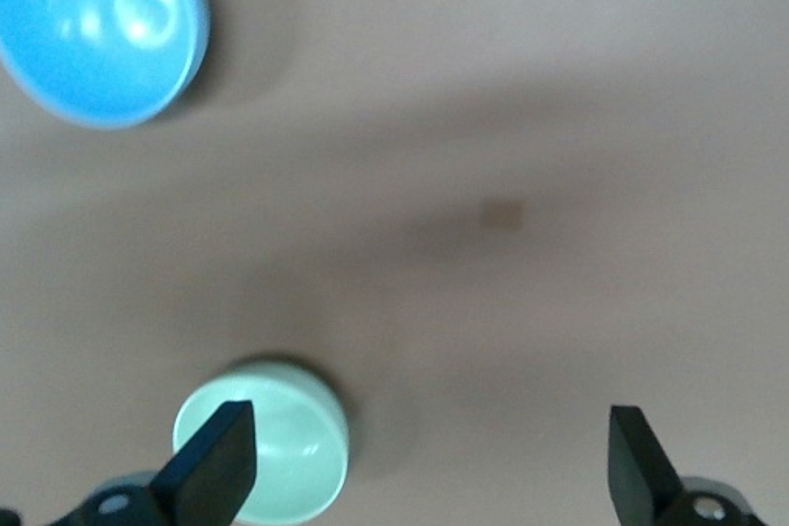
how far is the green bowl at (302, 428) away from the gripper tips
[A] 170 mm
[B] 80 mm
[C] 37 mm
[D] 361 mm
[D]
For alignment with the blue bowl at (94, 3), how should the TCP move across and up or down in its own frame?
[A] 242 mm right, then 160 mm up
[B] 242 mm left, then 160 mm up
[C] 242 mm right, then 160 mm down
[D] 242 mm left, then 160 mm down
[B]
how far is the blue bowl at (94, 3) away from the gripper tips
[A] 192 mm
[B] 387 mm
[B]
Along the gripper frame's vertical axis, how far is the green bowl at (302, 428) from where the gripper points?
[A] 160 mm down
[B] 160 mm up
[A]
